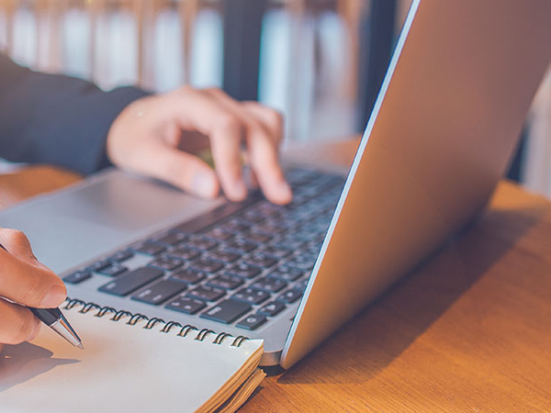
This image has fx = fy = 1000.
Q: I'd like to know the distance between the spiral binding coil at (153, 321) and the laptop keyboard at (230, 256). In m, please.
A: ~0.105 meters
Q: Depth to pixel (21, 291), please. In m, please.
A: ~0.366 meters
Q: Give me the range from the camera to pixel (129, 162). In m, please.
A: ~0.712 meters
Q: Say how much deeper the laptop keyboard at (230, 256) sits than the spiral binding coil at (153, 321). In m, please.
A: ~0.094 meters
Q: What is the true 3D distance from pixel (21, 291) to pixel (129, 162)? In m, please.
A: ~0.354 meters
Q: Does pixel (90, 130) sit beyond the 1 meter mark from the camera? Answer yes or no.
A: No
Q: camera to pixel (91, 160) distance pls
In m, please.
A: ~0.762 meters
